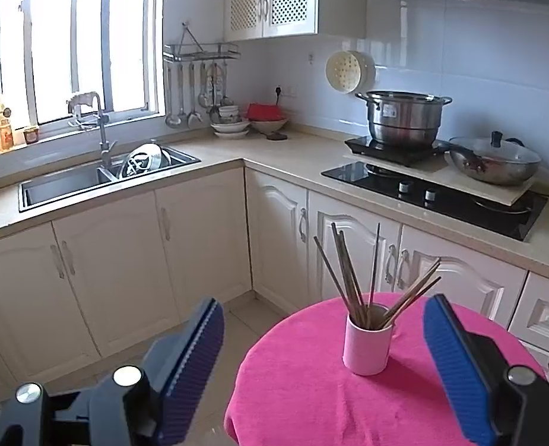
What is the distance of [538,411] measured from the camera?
5.9 centimetres

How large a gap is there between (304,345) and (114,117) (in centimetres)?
159.9

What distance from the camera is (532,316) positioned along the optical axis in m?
0.77

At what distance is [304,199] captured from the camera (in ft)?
4.43

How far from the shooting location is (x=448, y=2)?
116.5cm

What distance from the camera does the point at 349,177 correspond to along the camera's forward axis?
1284 mm

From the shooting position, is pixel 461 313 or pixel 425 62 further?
pixel 425 62

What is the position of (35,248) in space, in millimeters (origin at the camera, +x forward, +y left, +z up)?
(1089, 852, -95)

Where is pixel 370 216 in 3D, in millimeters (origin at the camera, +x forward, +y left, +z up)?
(1126, -303, 20)

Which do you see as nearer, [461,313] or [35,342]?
[461,313]

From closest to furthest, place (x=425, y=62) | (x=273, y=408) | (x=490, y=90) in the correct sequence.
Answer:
(x=273, y=408), (x=490, y=90), (x=425, y=62)

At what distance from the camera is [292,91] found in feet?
6.69

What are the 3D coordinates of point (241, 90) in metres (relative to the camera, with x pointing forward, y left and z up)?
(2.072, 0.208, 0.782)

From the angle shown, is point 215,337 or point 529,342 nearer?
point 215,337

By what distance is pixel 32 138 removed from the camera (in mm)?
1448

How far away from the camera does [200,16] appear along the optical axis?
1756 mm

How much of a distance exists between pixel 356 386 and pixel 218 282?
1215mm

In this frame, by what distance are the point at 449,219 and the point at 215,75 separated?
5.047 ft

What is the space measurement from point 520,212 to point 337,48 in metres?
1.22

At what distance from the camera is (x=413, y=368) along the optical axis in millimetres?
593

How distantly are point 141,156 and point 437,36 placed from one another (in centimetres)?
138.4

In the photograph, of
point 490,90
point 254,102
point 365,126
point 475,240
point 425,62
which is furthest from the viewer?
point 254,102

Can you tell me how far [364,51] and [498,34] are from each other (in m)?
0.67
